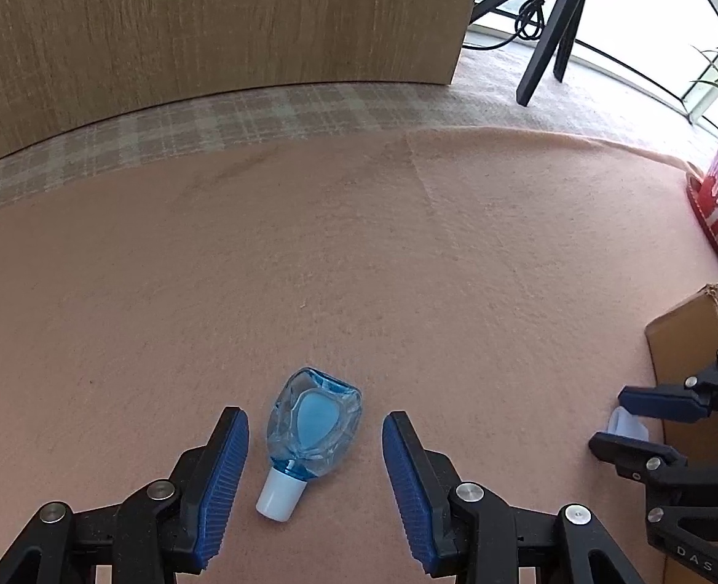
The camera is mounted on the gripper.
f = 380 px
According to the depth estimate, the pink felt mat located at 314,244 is 18 cm from the camera.
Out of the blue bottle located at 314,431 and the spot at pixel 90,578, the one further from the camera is the blue bottle located at 314,431.
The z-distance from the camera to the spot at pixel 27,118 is 16 cm.
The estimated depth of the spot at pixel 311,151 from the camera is 20 cm.
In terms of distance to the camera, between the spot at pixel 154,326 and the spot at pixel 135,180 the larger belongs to the spot at pixel 135,180.
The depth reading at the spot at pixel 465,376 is 17 cm.
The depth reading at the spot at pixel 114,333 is 14 cm.
